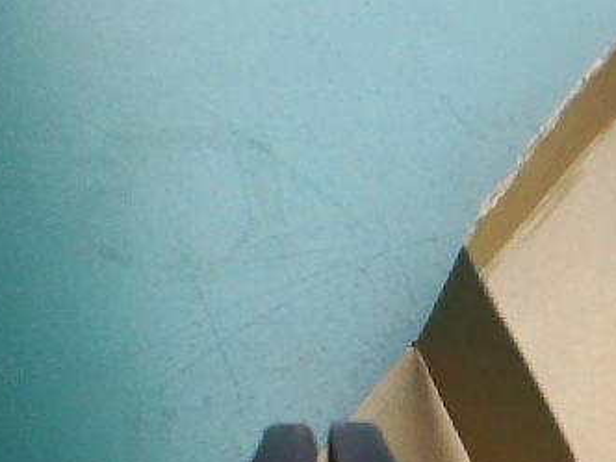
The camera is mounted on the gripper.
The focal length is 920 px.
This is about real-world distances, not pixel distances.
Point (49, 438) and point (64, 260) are 8 centimeters apart.
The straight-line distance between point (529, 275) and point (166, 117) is 19 centimeters.
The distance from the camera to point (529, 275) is 41 centimeters.
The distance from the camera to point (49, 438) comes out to 38 centimeters.
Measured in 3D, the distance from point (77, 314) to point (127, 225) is 5 centimeters.
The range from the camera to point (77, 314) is 40 centimeters.
